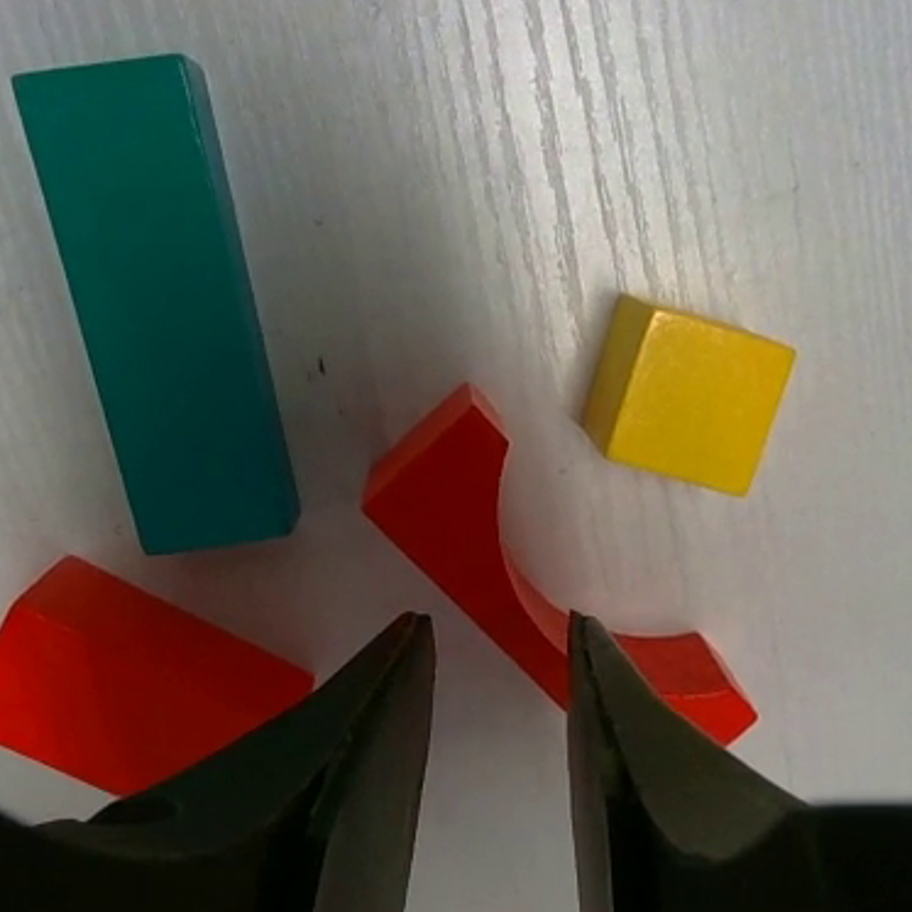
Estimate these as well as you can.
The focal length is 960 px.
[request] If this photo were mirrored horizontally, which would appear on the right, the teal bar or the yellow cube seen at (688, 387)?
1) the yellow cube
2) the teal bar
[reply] 2)
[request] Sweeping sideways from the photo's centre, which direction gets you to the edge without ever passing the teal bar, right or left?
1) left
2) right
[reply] 2)
